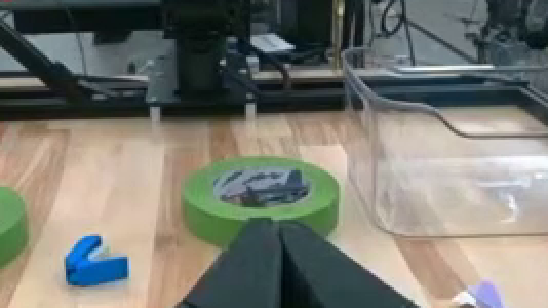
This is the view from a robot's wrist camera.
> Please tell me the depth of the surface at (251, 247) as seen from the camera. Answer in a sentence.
The surface at (251, 247) sits 0.092 metres from the camera.
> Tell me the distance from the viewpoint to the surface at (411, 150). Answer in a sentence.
The surface at (411, 150) is at a depth of 0.480 metres.
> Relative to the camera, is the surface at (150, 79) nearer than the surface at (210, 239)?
No.
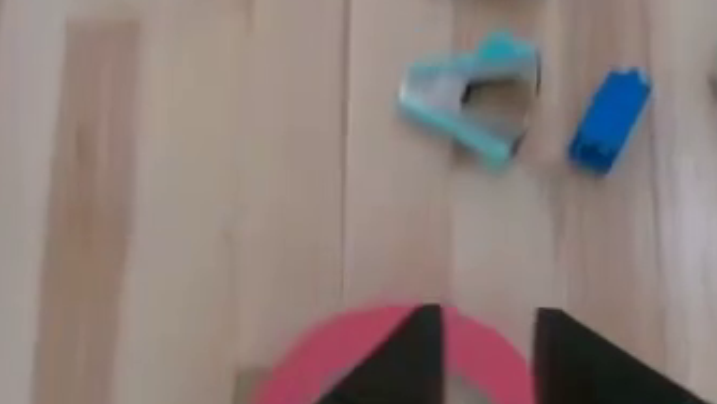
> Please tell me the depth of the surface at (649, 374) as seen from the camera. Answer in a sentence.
The surface at (649, 374) sits 0.075 metres from the camera.
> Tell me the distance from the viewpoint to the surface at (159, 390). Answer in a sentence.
The surface at (159, 390) is at a depth of 0.289 metres.
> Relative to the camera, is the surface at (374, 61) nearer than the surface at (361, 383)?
No.
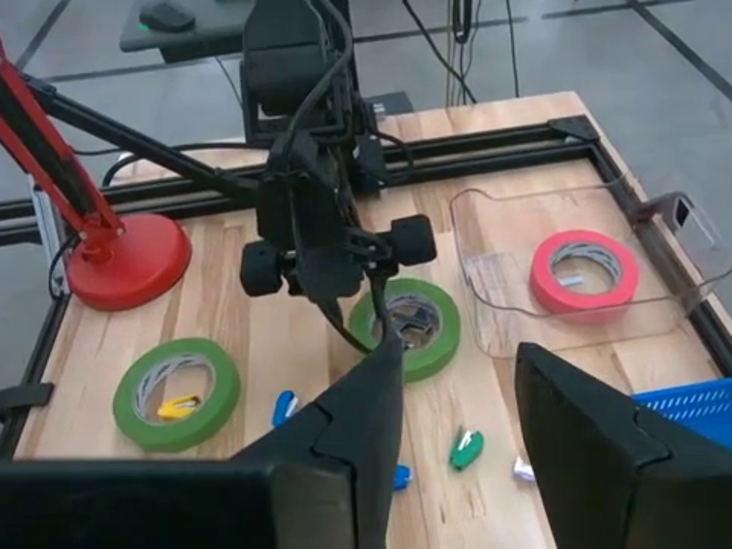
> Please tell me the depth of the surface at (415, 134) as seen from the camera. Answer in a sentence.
The surface at (415, 134) sits 0.780 metres from the camera.
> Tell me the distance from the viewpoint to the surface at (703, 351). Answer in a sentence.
The surface at (703, 351) is at a depth of 0.490 metres.
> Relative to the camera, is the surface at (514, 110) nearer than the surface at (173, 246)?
No.
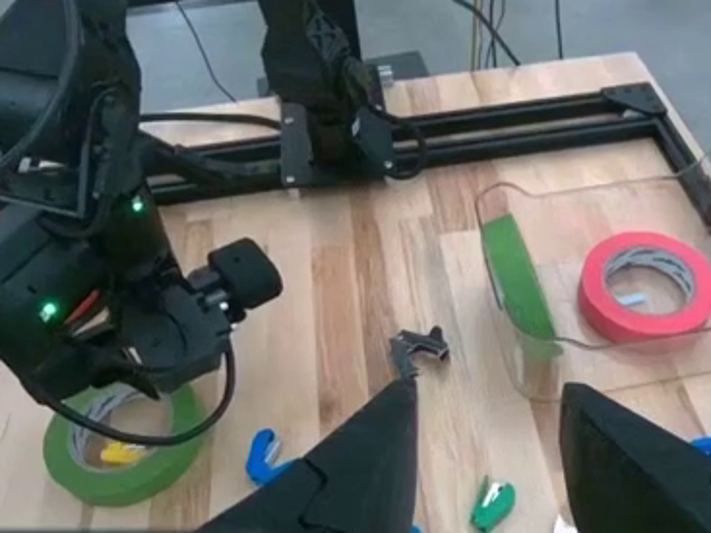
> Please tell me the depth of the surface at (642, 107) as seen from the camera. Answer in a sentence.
The surface at (642, 107) sits 0.713 metres from the camera.
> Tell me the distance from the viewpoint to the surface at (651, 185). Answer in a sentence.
The surface at (651, 185) is at a depth of 0.646 metres.
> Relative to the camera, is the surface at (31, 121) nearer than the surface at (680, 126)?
Yes.
